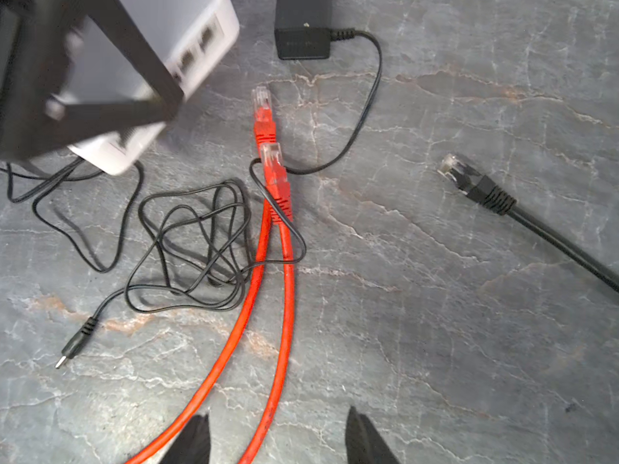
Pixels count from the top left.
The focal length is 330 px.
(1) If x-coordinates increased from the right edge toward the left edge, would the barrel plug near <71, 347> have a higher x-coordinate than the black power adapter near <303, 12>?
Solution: Yes
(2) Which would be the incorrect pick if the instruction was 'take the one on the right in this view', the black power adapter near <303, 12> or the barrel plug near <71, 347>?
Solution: The barrel plug
